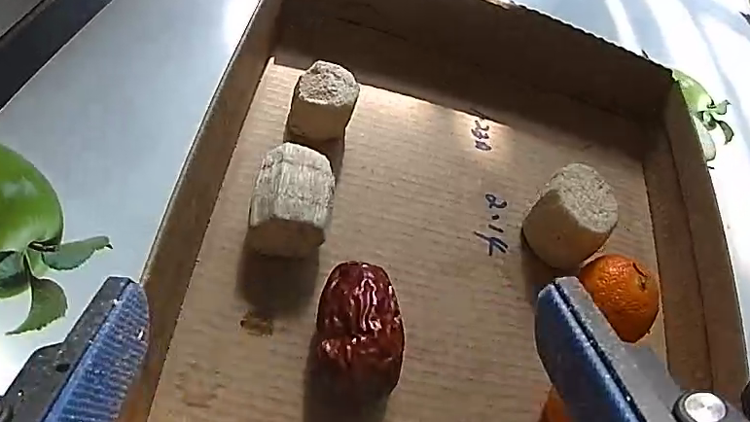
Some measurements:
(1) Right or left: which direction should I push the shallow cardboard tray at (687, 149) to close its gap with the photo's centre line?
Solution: left
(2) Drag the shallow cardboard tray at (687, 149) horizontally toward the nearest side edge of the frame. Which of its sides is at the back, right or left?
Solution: left
